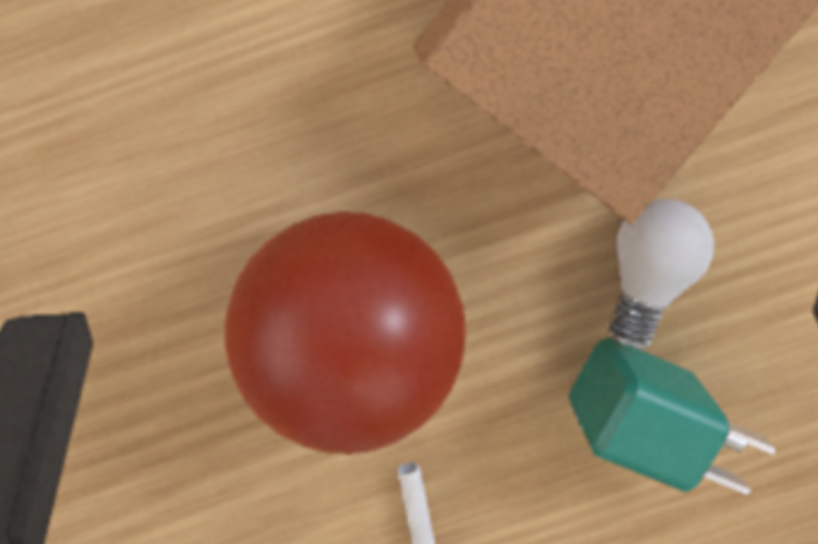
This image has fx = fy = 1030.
claw tip to the bulb located at column 658, row 267 distance (cm): 14
remaining stroke from the gripper tips to the ball located at column 344, row 331 (cm): 6
L/R offset from the fingertips to the charger located at column 656, row 418 (cm; count left as positive): -6
